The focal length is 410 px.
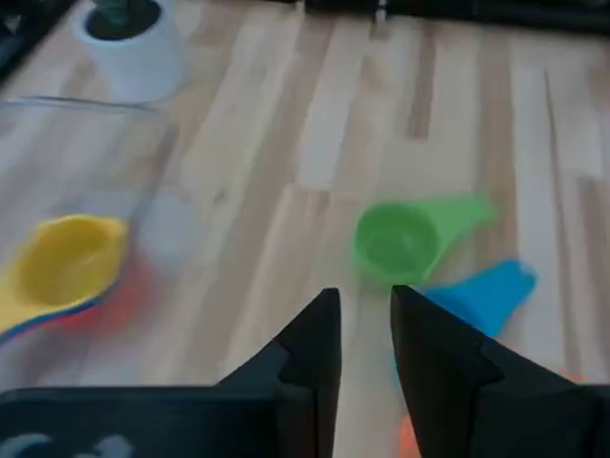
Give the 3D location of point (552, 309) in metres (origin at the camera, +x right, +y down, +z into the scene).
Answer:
(0.206, 0.067, 0.329)

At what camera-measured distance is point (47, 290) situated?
0.30 m

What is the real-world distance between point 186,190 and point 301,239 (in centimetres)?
12.8

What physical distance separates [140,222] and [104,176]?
7.3cm

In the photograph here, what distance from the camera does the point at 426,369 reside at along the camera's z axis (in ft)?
0.25

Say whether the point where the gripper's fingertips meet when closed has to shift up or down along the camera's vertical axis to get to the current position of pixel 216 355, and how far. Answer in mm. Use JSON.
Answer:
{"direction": "down", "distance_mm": 79}

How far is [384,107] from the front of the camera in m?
0.46

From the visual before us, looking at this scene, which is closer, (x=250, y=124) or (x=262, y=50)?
(x=250, y=124)

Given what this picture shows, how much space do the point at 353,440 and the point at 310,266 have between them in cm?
14.1

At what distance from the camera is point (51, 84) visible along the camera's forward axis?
1.628ft

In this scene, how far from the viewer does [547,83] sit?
468mm

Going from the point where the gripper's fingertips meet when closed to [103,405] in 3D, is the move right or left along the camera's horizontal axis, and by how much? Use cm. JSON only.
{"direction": "left", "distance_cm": 3.3}

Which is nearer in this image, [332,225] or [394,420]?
[394,420]

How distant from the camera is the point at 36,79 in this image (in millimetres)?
502

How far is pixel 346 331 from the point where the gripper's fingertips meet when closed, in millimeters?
230

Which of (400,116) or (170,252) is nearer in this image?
(170,252)

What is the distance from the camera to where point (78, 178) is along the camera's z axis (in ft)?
1.39

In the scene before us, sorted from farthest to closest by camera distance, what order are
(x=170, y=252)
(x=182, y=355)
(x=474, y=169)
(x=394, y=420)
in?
(x=474, y=169), (x=170, y=252), (x=182, y=355), (x=394, y=420)

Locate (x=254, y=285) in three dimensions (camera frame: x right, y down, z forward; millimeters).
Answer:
(-42, 48, 353)

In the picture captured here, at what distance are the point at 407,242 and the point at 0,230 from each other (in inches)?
14.76

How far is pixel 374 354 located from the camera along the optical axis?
12.55 inches

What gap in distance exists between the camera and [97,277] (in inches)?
12.36

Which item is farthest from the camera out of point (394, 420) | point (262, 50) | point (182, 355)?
point (262, 50)

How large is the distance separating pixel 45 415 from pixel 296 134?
1.384 feet

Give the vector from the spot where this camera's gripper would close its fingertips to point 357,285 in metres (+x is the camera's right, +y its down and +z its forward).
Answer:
(0.029, 0.028, 0.240)

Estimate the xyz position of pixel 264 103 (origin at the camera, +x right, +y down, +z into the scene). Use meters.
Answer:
(-0.044, -0.140, 0.466)

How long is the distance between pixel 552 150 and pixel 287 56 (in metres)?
0.32
